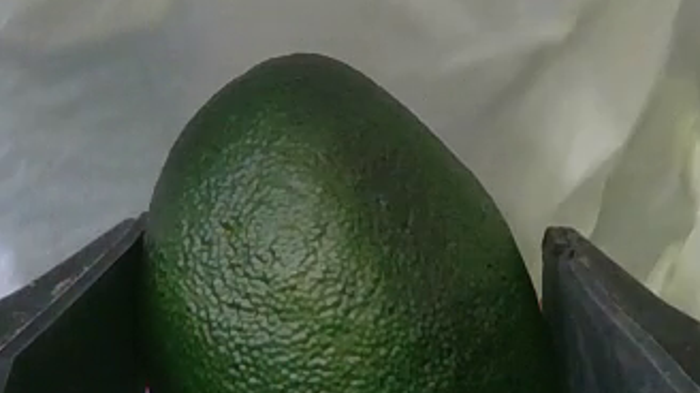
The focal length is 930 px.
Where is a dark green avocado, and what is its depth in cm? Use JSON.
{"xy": [353, 349], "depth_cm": 11.1}
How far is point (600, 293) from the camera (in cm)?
11.2
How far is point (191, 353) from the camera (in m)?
0.118
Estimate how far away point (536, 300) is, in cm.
12.7
